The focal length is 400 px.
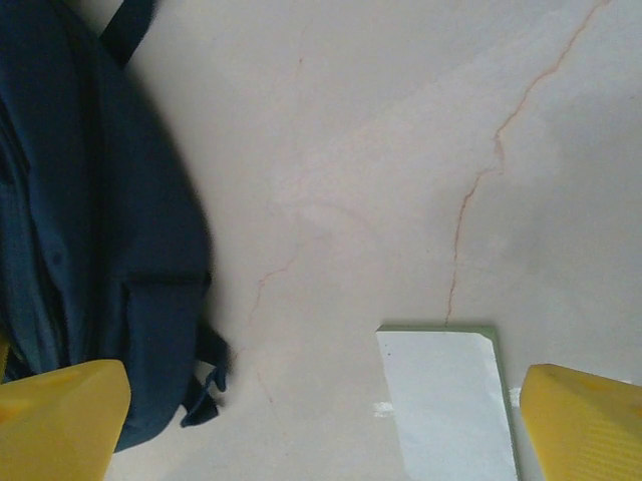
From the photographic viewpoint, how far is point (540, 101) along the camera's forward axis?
130 mm

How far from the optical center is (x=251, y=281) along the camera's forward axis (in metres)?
0.223

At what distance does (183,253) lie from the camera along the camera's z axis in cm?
21.4

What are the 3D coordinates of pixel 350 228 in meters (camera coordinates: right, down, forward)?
(0.014, -0.005, 0.180)

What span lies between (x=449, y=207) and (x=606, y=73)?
63mm

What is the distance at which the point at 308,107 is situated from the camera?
0.178m

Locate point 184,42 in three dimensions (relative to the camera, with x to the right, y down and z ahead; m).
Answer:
(-0.072, -0.106, 0.210)

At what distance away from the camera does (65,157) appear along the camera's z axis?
0.583ft

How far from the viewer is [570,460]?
0.253ft

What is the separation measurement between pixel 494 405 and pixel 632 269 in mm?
75

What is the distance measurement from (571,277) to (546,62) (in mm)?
73

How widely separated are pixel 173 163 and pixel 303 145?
9.0 centimetres

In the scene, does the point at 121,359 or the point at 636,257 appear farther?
the point at 121,359

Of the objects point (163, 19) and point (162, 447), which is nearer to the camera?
point (163, 19)

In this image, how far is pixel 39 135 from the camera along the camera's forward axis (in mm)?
172

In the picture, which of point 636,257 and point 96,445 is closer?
point 96,445

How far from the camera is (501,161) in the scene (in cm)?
14.1

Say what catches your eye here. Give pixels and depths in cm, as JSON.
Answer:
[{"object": "white sheet", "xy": [446, 402], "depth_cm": 17.3}]
